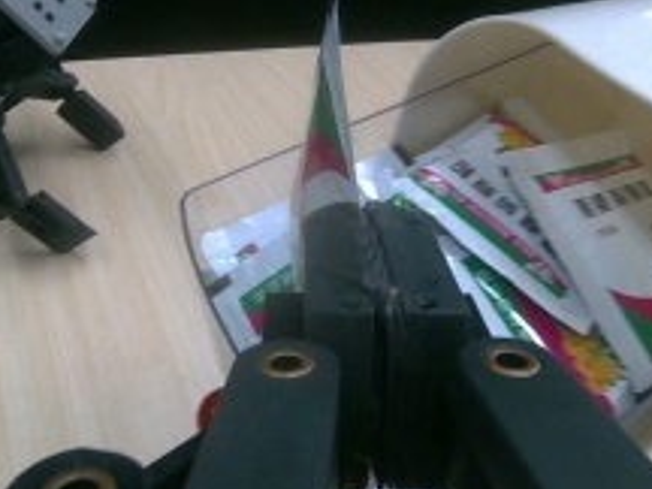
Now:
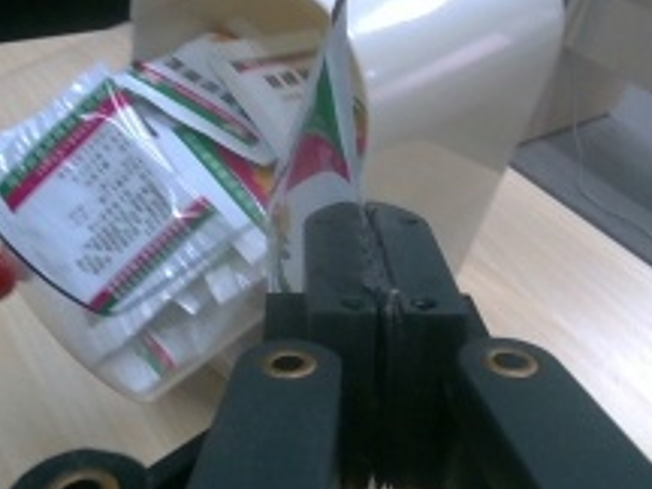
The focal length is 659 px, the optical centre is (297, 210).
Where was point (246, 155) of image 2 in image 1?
[553, 311]
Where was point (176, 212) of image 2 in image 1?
hidden
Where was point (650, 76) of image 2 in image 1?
out of view
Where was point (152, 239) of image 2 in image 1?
hidden
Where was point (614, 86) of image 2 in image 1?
out of view
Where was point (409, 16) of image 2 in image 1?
out of view
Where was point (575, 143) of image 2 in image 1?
out of view
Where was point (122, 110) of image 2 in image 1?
hidden
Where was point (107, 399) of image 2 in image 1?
out of view
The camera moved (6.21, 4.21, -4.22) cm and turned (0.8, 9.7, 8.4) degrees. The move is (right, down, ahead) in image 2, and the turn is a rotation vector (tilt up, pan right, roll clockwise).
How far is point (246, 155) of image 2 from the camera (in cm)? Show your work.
Match in image 1: (553, 311)
Lens distortion: small
Corrected for the turn = (553, 311) rotated by (-0.8, -9.7, -8.4) degrees = (444, 286)
Disparity in x = 444 - 246 = 198 px
Pixels from centre = 444 - 297 = 147 px
Depth = (focal length * move right - pixels from centre * move ahead) / disparity = (659 * 6.21 - 147 * (-4.22)) / 198 = (4092.39 - (-620.34)) / 198 = 4712.73 / 198 = 23.8 cm
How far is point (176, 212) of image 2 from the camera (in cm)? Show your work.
Match in image 1: hidden, so can't triangulate
Depth ≈ 21.8 cm
